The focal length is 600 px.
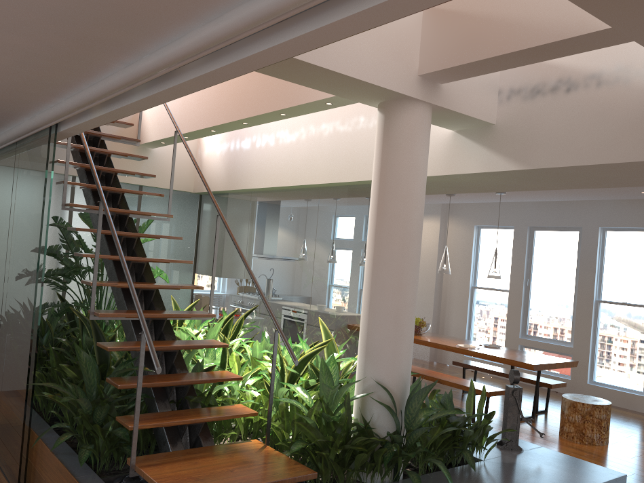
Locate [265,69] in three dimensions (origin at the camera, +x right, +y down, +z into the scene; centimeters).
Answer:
(-29, -90, 315)

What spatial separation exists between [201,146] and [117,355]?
3.31 metres

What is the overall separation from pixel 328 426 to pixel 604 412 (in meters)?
3.76

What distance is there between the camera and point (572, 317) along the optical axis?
8458mm

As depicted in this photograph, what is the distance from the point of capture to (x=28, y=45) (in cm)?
233

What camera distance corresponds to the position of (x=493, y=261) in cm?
681

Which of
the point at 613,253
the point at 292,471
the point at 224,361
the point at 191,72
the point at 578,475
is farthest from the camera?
the point at 613,253

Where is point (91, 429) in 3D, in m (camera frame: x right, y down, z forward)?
(-1.28, 1.05, 3.34)

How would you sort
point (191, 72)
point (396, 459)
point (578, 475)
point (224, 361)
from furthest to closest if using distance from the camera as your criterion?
1. point (224, 361)
2. point (578, 475)
3. point (396, 459)
4. point (191, 72)

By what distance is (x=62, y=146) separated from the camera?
4.78 meters

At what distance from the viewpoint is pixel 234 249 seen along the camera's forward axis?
6710 millimetres

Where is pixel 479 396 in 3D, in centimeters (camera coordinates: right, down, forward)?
(202, 199, 772)

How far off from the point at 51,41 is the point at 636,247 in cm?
768

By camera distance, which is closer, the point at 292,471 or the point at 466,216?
the point at 292,471

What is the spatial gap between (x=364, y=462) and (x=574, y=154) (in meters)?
2.11

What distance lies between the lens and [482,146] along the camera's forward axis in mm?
4008

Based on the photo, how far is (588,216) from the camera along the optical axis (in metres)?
8.33

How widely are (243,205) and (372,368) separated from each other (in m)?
3.53

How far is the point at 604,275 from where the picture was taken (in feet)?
26.9

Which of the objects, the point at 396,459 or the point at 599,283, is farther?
the point at 599,283

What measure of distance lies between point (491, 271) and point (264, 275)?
2573 millimetres

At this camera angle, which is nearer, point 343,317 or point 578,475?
point 578,475

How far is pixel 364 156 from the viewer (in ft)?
16.1
